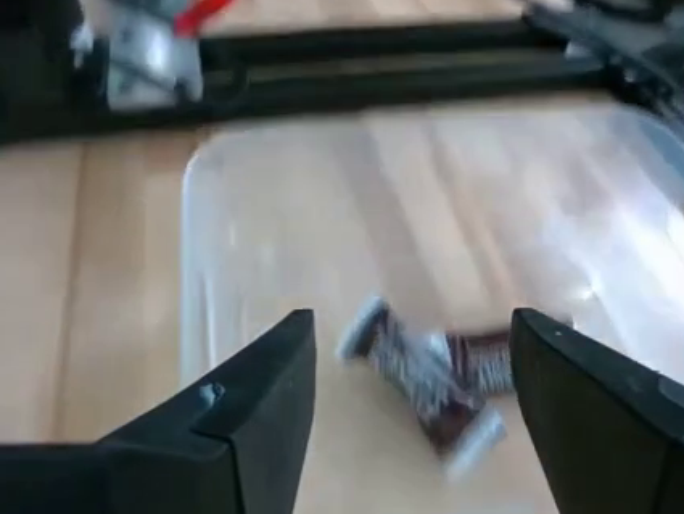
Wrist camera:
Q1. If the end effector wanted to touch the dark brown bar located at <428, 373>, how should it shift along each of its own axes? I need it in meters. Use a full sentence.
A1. My fingers reach the dark brown bar located at <428, 373> once I move 0.010 meters right, 0.063 meters down and 0.079 meters forward.

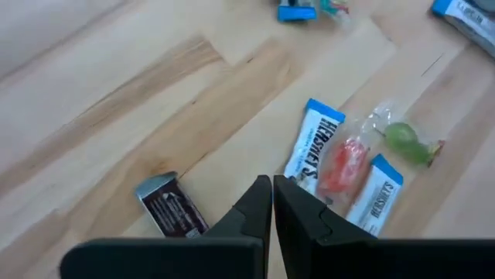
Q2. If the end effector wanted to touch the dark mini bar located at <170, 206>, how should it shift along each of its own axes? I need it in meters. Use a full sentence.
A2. My fingers reach the dark mini bar located at <170, 206> once I move 0.066 meters left, 0.048 meters down and 0.054 meters forward.

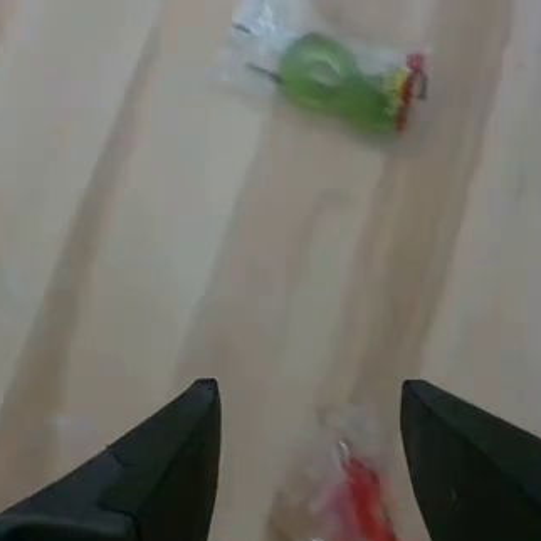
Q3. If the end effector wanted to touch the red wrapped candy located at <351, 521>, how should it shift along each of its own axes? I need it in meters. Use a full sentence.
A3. My fingers reach the red wrapped candy located at <351, 521> once I move 0.018 meters right, 0.070 meters down and 0.045 meters forward.

